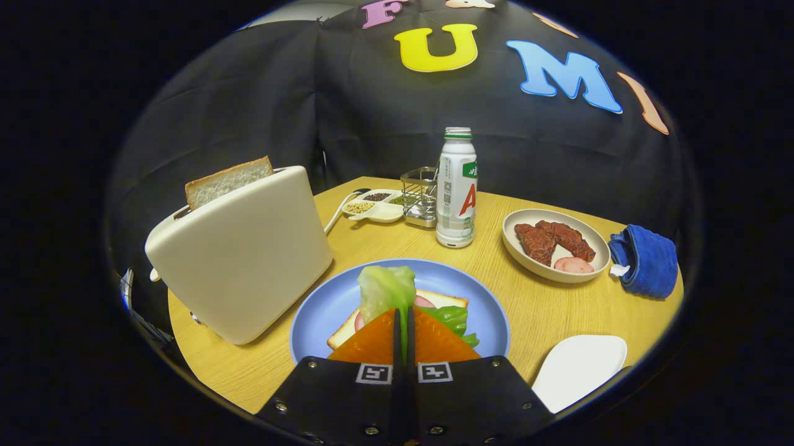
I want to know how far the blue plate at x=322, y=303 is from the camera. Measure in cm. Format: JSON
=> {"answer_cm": 20.7}
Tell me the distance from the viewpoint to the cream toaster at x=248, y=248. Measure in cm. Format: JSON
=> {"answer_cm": 15.6}
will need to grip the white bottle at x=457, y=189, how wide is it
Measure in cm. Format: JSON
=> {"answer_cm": 5.7}
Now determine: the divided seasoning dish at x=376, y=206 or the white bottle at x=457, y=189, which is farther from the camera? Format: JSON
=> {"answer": "divided seasoning dish"}
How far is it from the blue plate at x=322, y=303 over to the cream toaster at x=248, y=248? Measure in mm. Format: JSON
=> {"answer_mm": 109}
